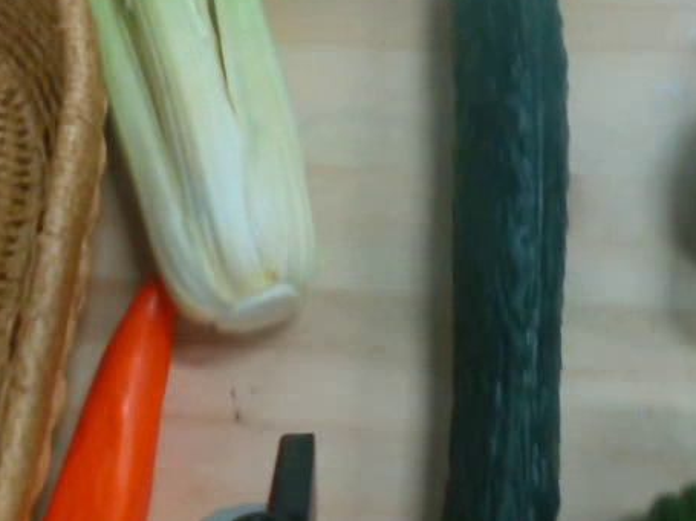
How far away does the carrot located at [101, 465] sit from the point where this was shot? It's 30 cm away.
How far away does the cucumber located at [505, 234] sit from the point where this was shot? It's 29 cm away.
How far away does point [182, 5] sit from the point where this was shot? It's 34 cm away.
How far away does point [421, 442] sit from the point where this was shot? It's 31 cm away.
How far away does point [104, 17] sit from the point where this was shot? It's 35 cm away.
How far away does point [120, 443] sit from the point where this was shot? It's 31 cm away.
